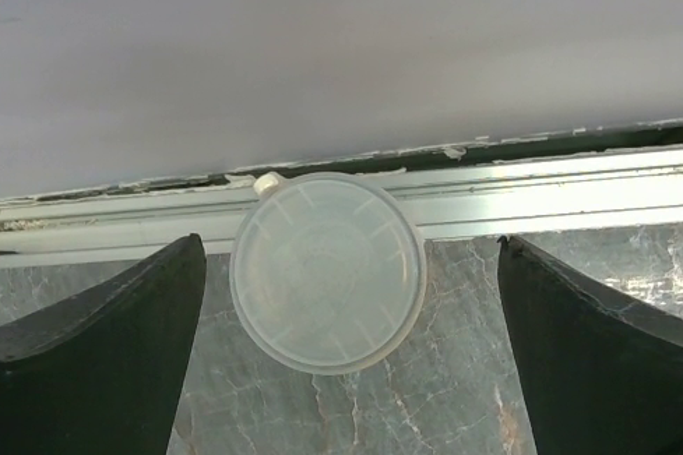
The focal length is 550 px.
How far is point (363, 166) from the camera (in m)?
0.387
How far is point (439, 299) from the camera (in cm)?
31.0
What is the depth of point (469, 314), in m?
0.306
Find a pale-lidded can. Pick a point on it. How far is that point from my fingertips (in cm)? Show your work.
Where the fingertips would meet: pixel (349, 256), depth ≈ 14.9 cm
Pale-lidded can: pixel (330, 271), depth ≈ 17.7 cm
Ahead = object depth - fingertip depth = 17.7 - 14.9 = 2.8 cm
Right of the fingertips ≈ -0.7 cm
Down from the fingertips ≈ 0.8 cm
Distance = √(ahead² + right² + down²) = √(2.8² + (-0.7)² + 0.8²) = 3.0 cm
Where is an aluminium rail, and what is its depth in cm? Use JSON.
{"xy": [580, 194], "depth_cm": 34.8}
